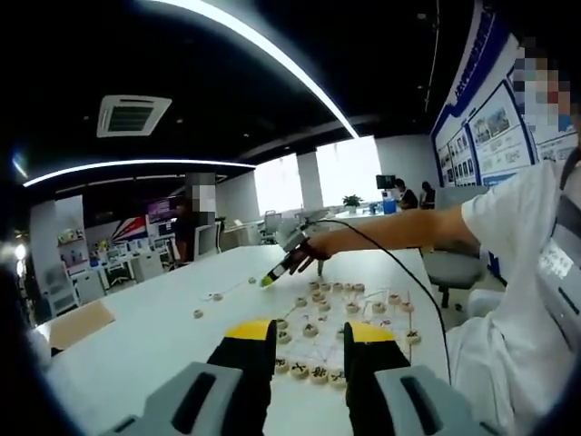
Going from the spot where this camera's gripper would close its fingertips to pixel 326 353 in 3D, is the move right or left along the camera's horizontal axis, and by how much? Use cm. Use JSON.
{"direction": "right", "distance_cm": 3.6}

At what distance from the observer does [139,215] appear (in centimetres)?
393.8

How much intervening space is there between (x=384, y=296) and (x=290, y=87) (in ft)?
10.441

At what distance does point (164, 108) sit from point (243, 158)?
3663mm

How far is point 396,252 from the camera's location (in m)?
0.669

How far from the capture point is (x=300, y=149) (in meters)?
5.107

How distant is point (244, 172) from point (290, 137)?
238.9 cm

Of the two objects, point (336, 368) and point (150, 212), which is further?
point (150, 212)

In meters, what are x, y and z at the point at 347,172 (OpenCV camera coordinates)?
(1.110, -1.605, 4.655)

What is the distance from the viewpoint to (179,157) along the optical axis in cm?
348.7

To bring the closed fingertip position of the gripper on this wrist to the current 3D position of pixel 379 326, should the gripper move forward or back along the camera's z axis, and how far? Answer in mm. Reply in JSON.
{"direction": "forward", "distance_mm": 162}

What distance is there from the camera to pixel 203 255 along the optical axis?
181.8 cm

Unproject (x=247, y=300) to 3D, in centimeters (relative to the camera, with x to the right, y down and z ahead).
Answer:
(-15.1, 17.4, 47.8)

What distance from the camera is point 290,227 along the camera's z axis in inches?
19.20

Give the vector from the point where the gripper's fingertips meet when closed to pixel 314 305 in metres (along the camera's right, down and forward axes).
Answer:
(0.026, 0.107, 0.283)

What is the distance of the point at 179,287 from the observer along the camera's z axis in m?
0.611

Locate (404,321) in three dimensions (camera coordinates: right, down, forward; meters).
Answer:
(0.177, 0.152, 0.281)

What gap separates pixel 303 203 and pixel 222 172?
2944 mm

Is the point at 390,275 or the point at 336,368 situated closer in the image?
the point at 336,368

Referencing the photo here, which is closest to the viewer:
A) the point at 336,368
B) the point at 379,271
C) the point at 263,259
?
the point at 336,368

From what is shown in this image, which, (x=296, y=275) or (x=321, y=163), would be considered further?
(x=321, y=163)

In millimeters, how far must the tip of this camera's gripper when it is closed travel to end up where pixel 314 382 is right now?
156

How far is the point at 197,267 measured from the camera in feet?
2.931

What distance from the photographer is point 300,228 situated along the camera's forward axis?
0.501 metres

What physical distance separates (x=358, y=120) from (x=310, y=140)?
1.608 metres

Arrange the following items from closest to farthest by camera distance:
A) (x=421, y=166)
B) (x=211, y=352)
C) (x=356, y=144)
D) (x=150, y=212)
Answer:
1. (x=211, y=352)
2. (x=150, y=212)
3. (x=421, y=166)
4. (x=356, y=144)

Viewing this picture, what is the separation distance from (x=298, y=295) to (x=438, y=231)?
0.381 m
